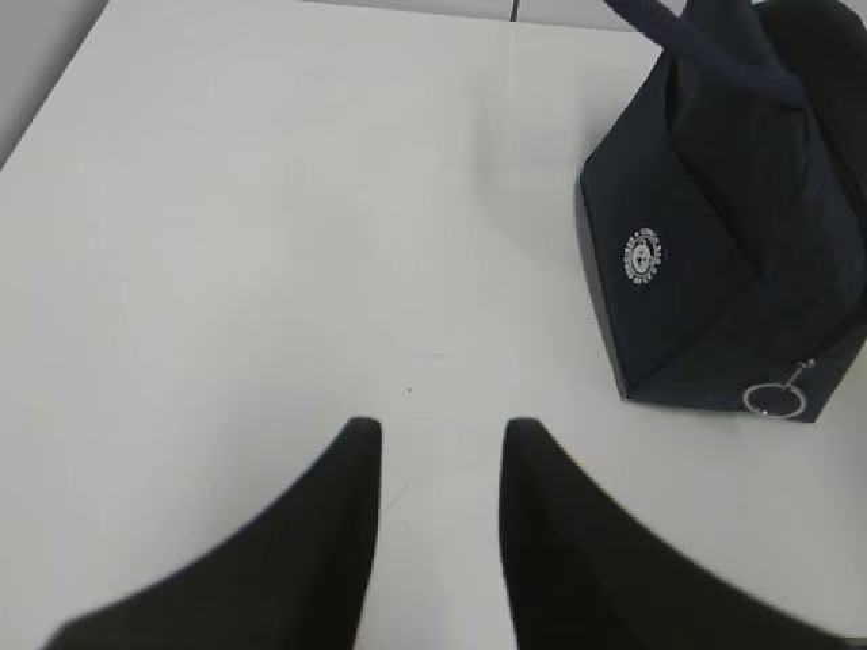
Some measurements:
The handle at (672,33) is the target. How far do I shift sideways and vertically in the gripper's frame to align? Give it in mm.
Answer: Right: 104 mm / up: 78 mm
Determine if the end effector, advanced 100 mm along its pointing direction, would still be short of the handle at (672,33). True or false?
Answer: True
